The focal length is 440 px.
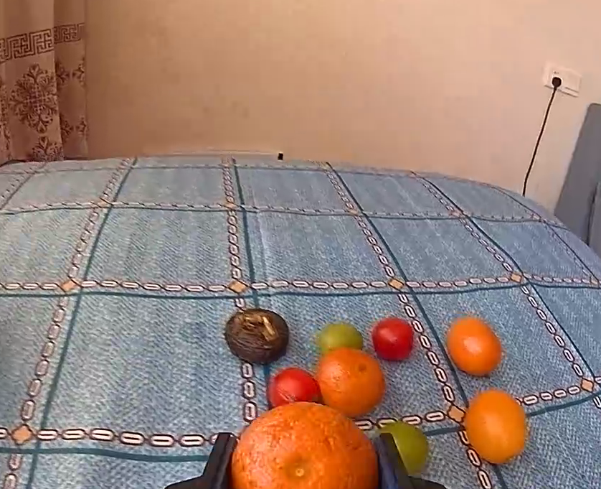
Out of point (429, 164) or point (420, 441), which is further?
point (429, 164)

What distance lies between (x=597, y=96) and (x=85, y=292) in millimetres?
1814

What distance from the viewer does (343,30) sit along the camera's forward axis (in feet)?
3.913

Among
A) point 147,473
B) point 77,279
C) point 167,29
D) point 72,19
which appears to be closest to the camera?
point 147,473

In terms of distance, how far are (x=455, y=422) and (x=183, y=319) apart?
7.41 inches

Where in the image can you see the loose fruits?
[352,381]

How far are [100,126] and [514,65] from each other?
1.327m

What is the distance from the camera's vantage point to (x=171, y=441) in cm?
20.5

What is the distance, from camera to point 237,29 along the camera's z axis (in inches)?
45.03

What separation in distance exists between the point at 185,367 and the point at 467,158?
141.4 centimetres

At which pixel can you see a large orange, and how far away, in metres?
(303, 477), 0.085 metres

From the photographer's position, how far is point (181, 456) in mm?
198

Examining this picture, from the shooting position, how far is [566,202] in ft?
5.030

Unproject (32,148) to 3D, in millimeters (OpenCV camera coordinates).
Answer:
(-551, -229, 793)

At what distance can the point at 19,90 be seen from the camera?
719 mm

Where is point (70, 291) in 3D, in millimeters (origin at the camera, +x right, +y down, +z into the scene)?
(-167, 27, 290)

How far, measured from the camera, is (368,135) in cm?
136.5

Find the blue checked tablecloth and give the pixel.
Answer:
[135,368]

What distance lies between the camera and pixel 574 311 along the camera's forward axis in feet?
1.170

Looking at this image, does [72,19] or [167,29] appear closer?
[72,19]
